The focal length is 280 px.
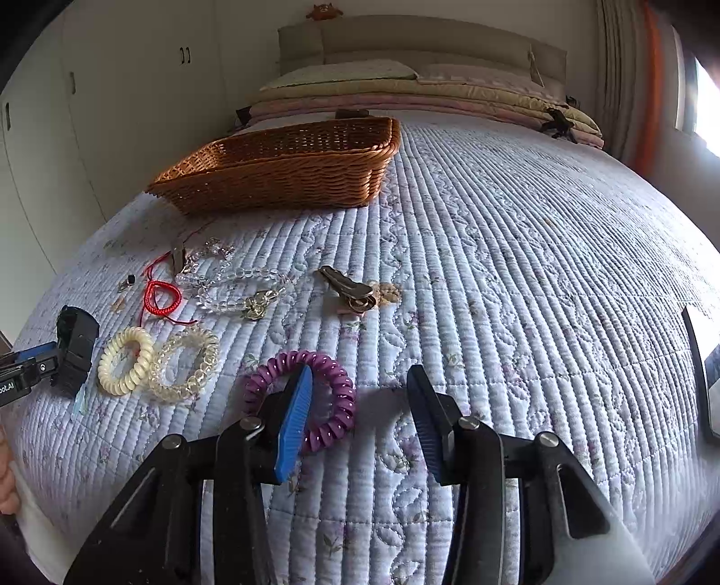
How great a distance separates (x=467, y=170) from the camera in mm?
340

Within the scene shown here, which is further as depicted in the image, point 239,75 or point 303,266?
point 239,75

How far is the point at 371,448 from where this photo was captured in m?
0.108

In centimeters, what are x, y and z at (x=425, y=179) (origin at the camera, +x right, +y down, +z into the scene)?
(8.0, -14.6, 30.8)

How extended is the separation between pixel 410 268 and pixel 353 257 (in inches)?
1.68

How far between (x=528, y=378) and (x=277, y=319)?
0.488 ft

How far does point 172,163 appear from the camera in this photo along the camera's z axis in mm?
1176

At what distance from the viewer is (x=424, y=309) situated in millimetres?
161

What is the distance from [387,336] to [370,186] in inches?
6.11

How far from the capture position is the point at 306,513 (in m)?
0.087

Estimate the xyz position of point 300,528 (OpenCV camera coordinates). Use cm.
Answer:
(-2.4, 9.3, 8.2)

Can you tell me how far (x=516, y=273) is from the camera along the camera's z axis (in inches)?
7.20

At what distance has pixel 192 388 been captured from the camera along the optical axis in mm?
127

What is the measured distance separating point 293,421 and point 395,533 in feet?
0.209

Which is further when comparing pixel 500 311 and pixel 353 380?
pixel 500 311

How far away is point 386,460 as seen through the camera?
104 mm

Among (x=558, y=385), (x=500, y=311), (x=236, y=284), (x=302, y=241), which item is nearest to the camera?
(x=558, y=385)

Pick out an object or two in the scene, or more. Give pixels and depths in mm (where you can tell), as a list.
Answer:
- wicker basket (288, 171): 208 mm
- purple coil band (344, 398)
- quilt (517, 269): 185 mm
